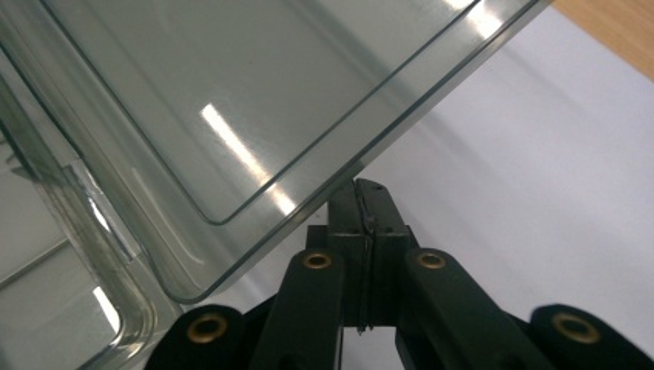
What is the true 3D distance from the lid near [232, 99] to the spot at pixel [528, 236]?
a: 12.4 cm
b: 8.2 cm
a
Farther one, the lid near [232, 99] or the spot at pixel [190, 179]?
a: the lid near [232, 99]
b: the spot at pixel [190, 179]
a
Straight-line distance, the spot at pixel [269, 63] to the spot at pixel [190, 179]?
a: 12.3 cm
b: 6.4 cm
b
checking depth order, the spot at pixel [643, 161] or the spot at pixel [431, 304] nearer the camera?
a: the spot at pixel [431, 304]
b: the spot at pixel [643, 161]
a
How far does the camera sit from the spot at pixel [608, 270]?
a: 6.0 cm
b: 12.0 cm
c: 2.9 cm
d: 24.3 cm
b
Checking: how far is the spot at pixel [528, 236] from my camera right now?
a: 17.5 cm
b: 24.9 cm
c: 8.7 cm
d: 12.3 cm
d
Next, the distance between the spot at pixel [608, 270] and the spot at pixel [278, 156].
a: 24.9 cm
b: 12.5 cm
b
